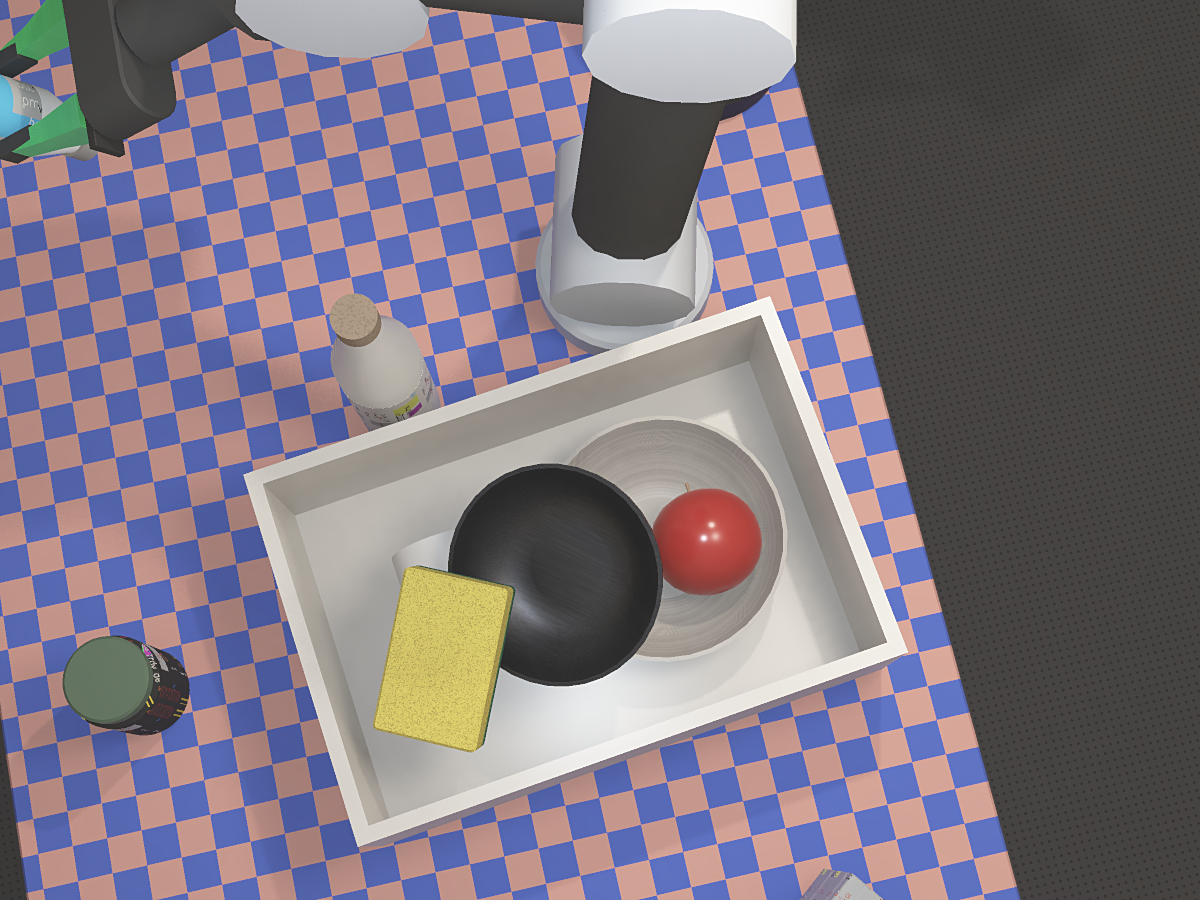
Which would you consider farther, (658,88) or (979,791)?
(979,791)

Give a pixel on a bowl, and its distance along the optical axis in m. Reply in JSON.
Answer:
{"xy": [563, 570], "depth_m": 1.164}

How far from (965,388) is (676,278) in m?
0.88

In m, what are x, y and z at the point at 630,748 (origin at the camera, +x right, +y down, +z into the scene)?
(0.020, 0.194, 1.110)

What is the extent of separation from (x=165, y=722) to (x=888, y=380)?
1.03m

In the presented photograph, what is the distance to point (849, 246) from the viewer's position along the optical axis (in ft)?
6.56

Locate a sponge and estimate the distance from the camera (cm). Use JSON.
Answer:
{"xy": [444, 658], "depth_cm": 111.8}

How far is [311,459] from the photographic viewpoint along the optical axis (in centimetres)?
115.5

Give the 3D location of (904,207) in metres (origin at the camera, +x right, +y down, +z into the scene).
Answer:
(0.359, -0.286, 2.008)

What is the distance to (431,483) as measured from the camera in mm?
1270

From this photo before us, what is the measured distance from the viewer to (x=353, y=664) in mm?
1241

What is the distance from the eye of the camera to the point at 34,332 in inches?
51.32

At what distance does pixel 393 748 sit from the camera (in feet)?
4.03

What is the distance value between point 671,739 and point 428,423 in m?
0.27

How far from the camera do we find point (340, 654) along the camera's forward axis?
4.077ft

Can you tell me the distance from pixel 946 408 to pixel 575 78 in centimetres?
77.8

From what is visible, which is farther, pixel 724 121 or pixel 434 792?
pixel 724 121

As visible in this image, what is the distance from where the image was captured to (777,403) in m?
1.23

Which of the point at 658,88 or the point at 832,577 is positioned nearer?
the point at 658,88
